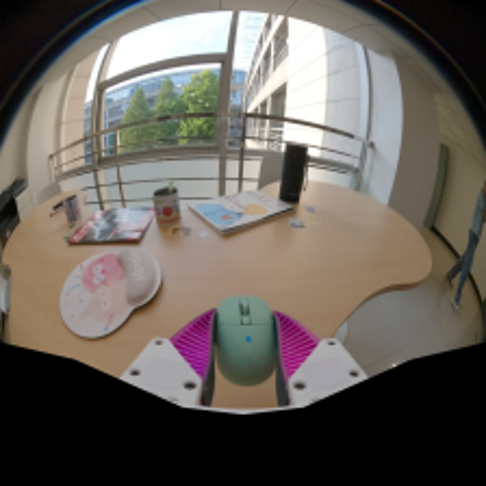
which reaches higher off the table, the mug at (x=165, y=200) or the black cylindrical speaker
the black cylindrical speaker
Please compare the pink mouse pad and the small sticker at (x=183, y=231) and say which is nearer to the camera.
the pink mouse pad
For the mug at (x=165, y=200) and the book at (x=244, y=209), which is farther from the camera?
the book
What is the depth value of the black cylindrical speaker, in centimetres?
approximately 59.2 centimetres
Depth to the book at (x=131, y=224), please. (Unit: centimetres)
approximately 46.9 centimetres
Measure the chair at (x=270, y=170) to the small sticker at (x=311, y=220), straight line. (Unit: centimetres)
approximately 87.0 centimetres
